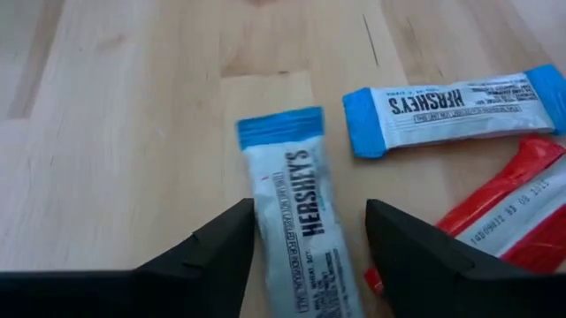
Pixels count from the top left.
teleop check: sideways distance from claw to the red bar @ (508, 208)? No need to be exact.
Right by 6 cm.
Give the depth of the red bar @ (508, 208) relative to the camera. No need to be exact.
9 cm.
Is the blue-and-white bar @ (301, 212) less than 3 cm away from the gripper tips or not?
Yes.
